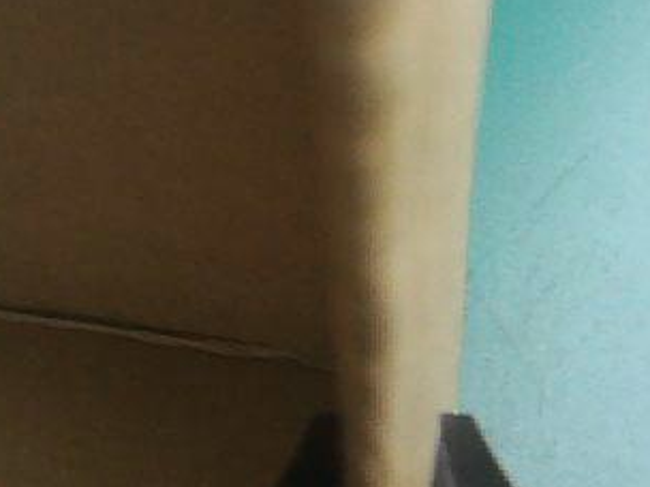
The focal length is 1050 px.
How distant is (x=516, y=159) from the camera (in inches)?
12.17

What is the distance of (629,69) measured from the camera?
1.076 feet

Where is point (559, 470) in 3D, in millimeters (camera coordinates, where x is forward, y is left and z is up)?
(261, -58, -56)

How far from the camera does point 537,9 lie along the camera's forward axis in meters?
0.339

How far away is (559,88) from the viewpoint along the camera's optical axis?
32.3cm

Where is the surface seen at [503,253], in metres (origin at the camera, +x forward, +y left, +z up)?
(0.293, -0.050, -0.003)

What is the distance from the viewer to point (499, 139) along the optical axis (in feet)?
1.026

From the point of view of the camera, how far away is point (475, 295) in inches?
11.23

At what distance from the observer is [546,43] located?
33.2 centimetres

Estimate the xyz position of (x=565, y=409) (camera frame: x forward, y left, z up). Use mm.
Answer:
(269, -62, -42)

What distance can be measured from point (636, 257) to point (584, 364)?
0.123ft

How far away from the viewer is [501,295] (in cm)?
28.5

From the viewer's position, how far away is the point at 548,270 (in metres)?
0.290
